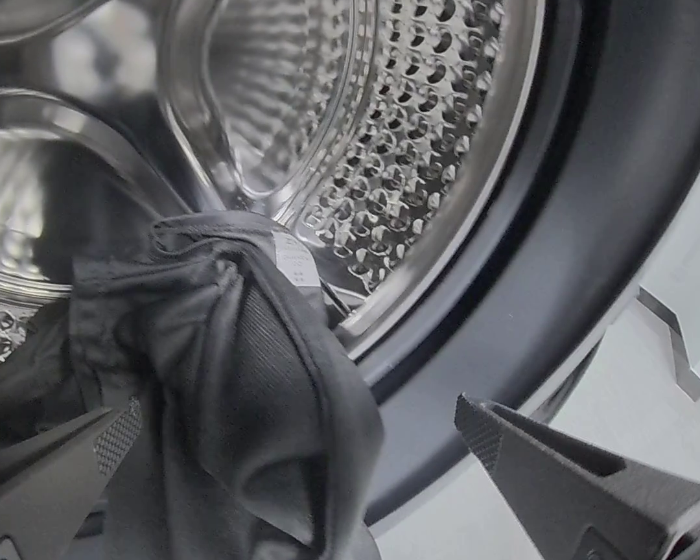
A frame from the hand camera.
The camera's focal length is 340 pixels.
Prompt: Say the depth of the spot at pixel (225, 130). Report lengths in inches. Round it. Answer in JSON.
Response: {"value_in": 11}

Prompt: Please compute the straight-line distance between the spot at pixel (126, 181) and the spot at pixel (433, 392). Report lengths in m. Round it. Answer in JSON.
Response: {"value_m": 0.28}

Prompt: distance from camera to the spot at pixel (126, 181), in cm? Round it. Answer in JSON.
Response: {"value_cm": 24}

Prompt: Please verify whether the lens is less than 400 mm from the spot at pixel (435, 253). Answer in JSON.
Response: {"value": true}

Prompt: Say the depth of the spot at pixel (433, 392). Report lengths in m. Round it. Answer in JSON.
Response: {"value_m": 0.16}

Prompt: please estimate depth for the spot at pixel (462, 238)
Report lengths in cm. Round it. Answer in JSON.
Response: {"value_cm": 16}

